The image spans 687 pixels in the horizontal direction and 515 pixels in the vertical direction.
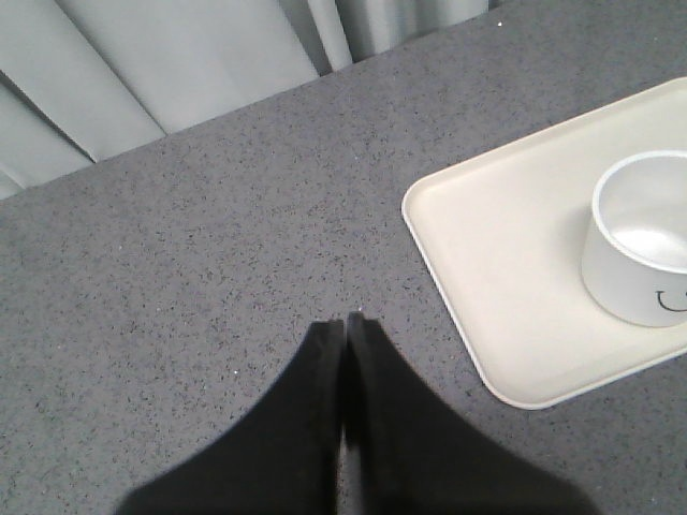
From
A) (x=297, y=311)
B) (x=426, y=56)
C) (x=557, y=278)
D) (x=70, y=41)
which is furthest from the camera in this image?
(x=426, y=56)

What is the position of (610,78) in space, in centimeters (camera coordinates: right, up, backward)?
(25.7, 15.0, -51.3)

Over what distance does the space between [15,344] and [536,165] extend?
1.670 feet

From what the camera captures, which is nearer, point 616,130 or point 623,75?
point 616,130

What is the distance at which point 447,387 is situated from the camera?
386 millimetres

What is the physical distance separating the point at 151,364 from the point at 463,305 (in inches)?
10.52

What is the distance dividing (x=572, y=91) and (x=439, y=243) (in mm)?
211

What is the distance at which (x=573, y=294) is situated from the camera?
40.2 centimetres

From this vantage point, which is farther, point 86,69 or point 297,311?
point 86,69

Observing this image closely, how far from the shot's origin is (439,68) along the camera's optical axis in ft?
1.898

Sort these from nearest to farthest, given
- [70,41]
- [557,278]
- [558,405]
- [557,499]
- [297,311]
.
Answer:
[557,499]
[558,405]
[557,278]
[297,311]
[70,41]

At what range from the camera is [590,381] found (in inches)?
14.36

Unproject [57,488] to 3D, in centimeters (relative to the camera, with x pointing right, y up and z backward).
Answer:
(-22.3, -19.8, -41.1)

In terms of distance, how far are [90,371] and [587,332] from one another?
0.408 meters

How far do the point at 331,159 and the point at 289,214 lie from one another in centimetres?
7.5

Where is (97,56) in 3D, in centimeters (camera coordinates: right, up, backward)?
(-24.2, 17.3, -51.9)

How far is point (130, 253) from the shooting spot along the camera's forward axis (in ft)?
1.738

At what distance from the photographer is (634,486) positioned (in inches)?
12.89

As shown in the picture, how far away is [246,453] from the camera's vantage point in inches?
2.63

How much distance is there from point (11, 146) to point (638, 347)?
24.29 inches

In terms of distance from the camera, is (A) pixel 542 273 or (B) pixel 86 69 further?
(B) pixel 86 69

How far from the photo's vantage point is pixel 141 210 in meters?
0.560

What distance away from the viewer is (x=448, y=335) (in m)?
0.408
